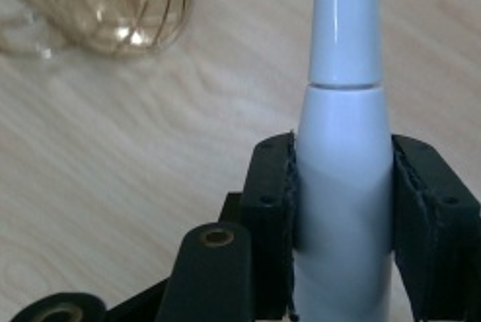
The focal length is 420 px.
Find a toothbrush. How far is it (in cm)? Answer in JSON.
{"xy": [343, 135], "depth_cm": 8.5}
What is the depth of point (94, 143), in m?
0.21
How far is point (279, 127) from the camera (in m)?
0.21
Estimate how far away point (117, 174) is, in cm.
20.2
